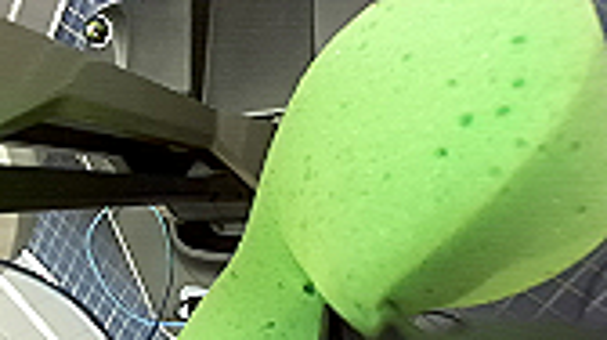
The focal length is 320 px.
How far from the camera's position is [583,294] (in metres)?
0.582

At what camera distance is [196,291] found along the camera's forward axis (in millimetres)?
441

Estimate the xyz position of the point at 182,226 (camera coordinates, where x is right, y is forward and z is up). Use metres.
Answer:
(-0.157, 0.439, -0.074)

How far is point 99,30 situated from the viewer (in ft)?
1.699

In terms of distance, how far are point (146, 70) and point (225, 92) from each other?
13.5 cm

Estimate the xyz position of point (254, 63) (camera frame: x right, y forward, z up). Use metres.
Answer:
(-0.060, 0.471, 0.164)

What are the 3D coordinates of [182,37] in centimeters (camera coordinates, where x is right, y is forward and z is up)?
(-17.1, 47.7, 20.5)

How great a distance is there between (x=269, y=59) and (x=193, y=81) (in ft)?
0.395

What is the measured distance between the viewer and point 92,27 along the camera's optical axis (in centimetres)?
51.3

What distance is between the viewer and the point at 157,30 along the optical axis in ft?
1.626

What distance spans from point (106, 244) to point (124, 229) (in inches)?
21.10

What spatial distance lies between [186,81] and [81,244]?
76.6 centimetres

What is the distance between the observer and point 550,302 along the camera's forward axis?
1.944 ft

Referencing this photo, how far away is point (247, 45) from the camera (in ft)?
1.573

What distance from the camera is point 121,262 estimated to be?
3.006ft

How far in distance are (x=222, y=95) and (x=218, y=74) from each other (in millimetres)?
37

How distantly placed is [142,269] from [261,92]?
324 millimetres

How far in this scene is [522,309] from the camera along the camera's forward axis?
61.2cm
